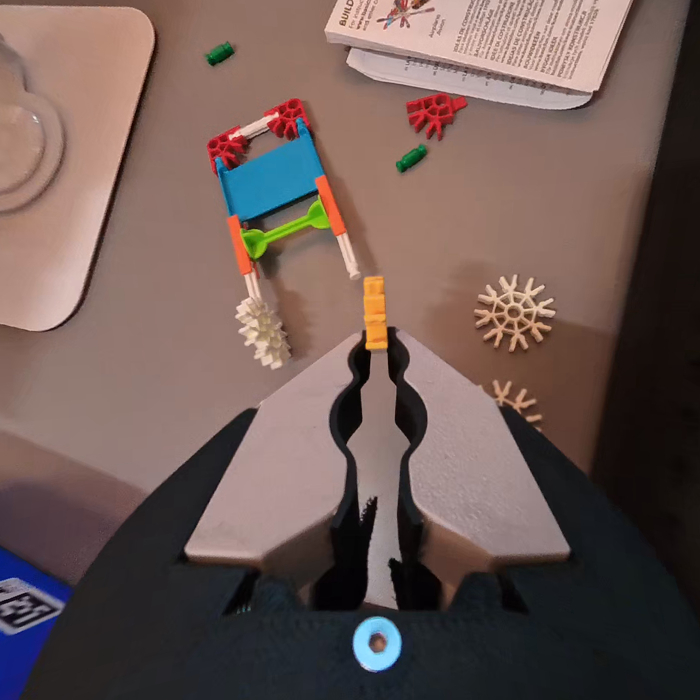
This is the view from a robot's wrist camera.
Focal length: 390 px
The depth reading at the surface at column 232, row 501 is seven centimetres.
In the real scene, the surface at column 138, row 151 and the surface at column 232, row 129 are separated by seven centimetres, point to point.
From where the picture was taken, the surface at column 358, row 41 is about twenty-two centimetres away.
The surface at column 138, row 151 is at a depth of twenty-seven centimetres.
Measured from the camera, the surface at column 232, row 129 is twenty-five centimetres away.
